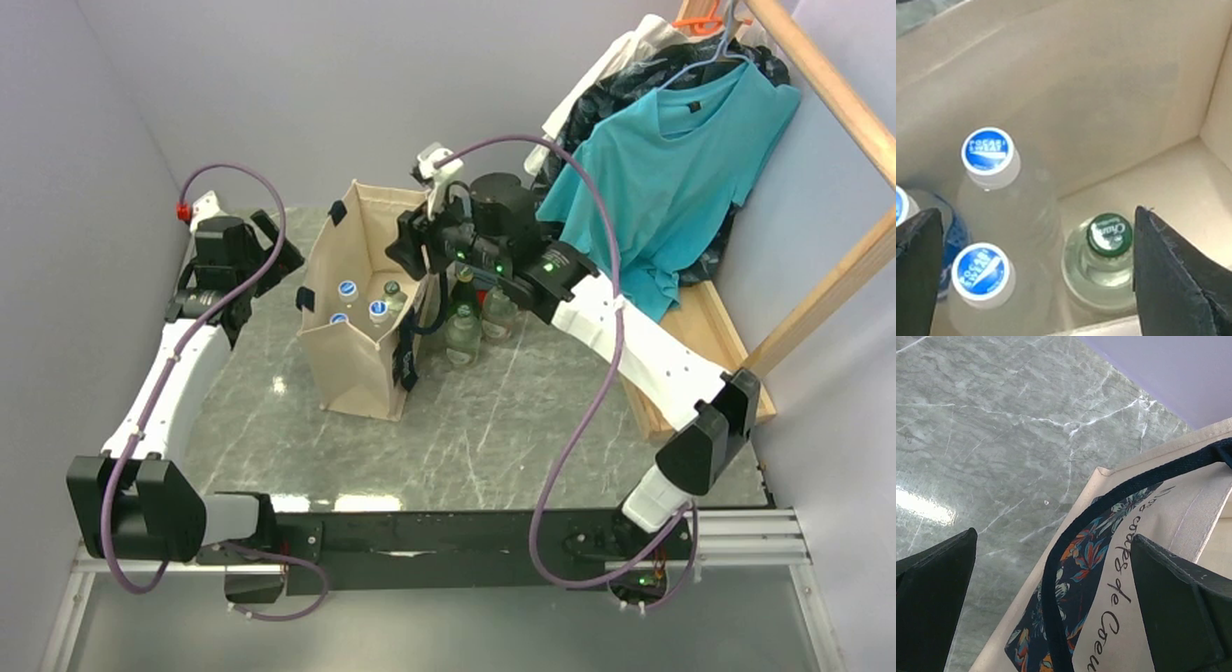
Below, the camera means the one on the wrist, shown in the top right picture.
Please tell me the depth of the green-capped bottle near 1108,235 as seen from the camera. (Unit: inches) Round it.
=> Its depth is about 13 in.
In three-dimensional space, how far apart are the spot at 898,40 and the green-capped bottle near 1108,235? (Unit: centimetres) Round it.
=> Roughly 16 cm in a straight line.
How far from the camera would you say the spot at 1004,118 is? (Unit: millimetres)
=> The camera is 369 mm from the spot at 1004,118.
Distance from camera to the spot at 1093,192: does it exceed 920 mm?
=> no
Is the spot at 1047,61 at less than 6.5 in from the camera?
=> no
